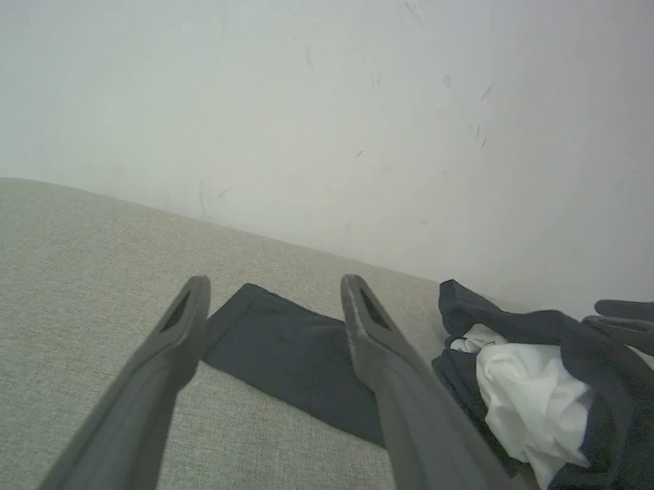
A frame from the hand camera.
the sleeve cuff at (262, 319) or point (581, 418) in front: point (581, 418)
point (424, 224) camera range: 62.1 centimetres
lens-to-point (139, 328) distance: 23.8 centimetres
